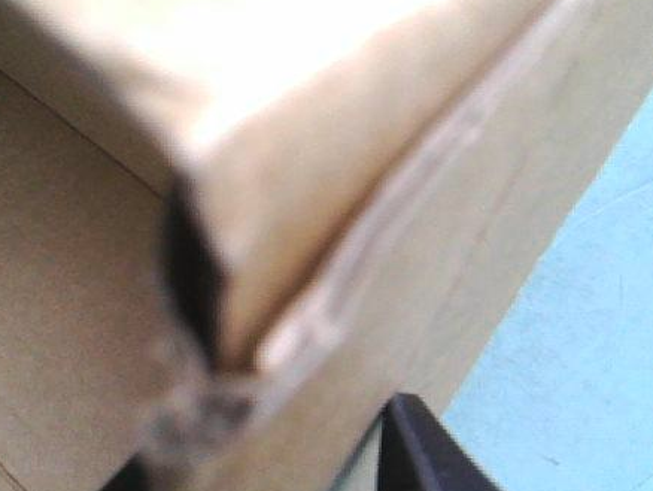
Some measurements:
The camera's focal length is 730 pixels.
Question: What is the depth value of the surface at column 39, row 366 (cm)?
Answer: Roughly 22.9 cm

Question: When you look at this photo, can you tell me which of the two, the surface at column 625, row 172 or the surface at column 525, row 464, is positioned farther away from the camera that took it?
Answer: The surface at column 625, row 172

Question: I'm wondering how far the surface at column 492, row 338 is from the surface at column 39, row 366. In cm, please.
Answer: Roughly 14.5 cm

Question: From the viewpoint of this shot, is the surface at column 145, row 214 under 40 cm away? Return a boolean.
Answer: True

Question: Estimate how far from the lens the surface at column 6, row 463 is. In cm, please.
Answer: Roughly 21.5 cm

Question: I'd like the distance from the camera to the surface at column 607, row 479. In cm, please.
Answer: Roughly 22.1 cm

